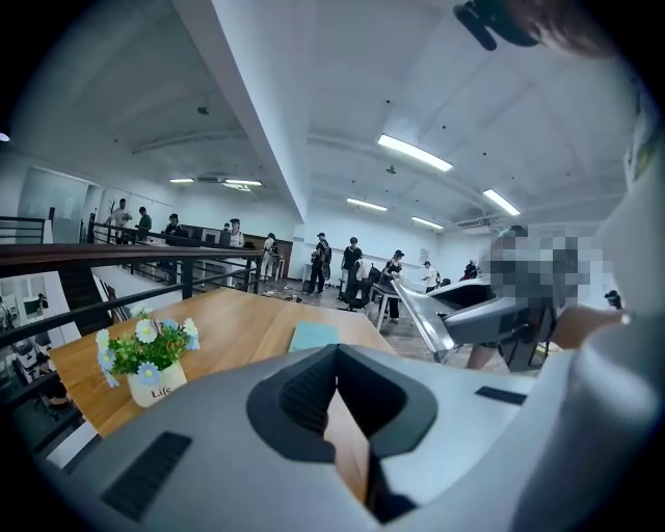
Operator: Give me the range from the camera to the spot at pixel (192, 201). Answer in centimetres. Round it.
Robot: Looks like 443 centimetres.
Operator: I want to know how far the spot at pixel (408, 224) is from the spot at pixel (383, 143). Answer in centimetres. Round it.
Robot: Around 401 centimetres, point to point.
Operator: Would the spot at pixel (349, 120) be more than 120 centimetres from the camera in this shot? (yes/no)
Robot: yes
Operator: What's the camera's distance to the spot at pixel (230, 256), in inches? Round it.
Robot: Roughly 50 inches.
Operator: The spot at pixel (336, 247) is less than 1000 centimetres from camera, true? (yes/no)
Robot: yes
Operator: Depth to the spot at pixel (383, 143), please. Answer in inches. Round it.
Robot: About 67 inches.
